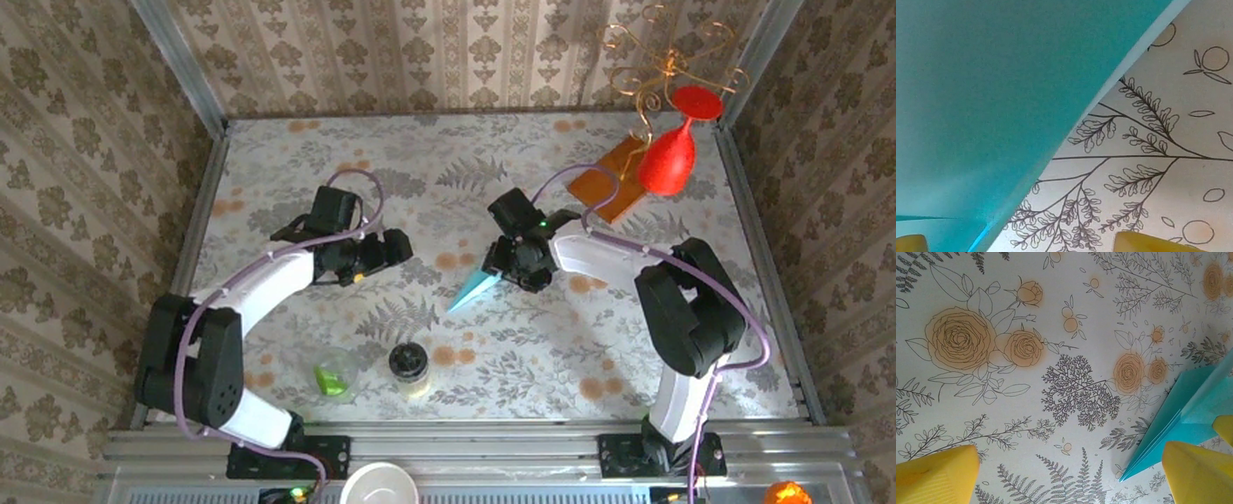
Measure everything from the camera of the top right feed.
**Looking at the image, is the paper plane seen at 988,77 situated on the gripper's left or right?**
Pretty sure it's left.

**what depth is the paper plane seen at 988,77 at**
That's 113 millimetres.

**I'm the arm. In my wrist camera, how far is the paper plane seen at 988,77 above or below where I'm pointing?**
Jog 37 millimetres up.

